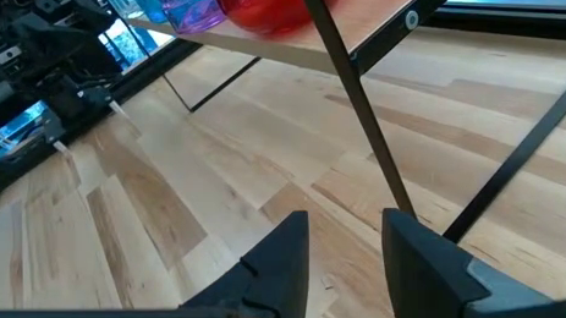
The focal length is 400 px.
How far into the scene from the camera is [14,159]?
0.673 metres

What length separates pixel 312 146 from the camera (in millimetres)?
371

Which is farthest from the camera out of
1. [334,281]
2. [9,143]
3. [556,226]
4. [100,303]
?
[9,143]

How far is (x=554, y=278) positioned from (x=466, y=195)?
0.243 ft

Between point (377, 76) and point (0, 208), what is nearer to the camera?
point (377, 76)

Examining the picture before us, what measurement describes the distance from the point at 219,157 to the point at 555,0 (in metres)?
0.355

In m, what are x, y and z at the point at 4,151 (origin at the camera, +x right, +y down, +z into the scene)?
(-0.475, -0.013, 0.705)

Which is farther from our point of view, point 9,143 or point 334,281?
point 9,143

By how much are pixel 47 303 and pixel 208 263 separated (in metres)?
0.181

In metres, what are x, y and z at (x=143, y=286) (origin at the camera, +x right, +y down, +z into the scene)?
(-0.115, 0.106, 0.336)

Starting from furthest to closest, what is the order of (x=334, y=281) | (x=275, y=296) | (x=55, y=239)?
(x=55, y=239)
(x=334, y=281)
(x=275, y=296)

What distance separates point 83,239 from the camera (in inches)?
17.21

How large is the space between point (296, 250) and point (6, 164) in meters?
0.733

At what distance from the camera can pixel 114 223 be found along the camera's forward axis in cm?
43.4

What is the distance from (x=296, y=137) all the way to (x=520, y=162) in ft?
0.663

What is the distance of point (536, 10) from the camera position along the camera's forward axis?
1.098 ft

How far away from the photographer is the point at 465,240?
0.761 ft

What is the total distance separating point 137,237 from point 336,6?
30.2cm

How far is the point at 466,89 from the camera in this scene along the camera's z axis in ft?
1.077

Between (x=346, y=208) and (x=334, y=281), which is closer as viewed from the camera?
(x=334, y=281)

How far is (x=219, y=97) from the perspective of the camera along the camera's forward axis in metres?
0.546

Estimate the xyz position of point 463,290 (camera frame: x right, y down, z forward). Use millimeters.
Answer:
(29, 21, 61)

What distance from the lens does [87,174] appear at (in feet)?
1.827
